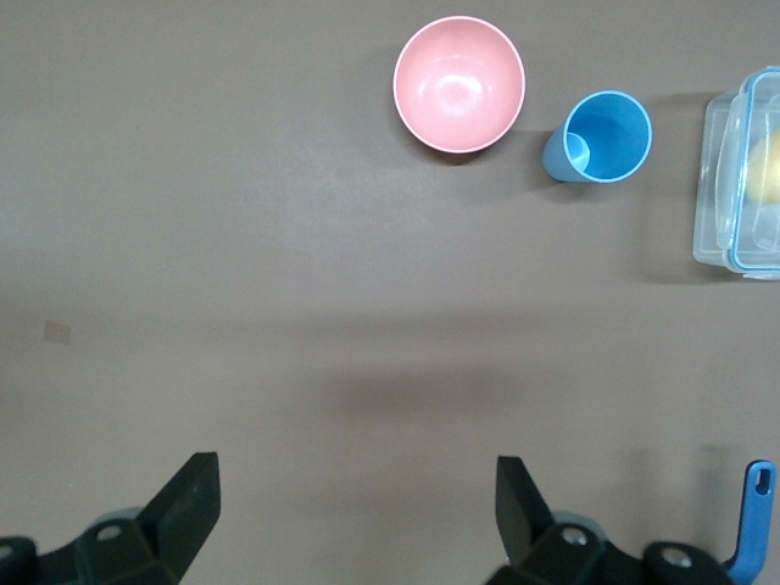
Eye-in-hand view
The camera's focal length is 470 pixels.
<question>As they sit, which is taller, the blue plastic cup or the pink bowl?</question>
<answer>The blue plastic cup.</answer>
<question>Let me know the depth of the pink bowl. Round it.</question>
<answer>~20 inches.</answer>
